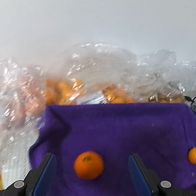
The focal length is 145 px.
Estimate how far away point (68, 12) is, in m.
0.241
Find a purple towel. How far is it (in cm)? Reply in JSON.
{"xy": [118, 134], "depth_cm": 27.2}
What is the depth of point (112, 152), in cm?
24.4
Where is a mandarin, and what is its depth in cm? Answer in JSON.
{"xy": [88, 165], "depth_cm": 19.2}
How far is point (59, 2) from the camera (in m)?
0.220
